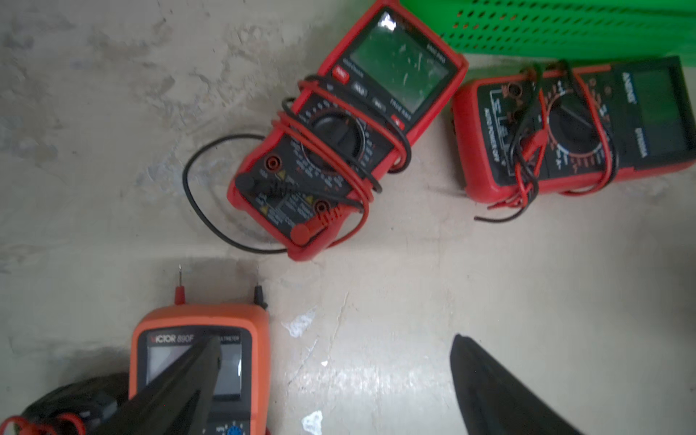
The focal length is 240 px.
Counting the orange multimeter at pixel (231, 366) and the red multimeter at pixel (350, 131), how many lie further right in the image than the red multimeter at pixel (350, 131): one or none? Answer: none
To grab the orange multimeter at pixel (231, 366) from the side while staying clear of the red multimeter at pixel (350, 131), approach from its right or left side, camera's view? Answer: left
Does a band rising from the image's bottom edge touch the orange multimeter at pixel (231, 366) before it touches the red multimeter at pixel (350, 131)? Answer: yes
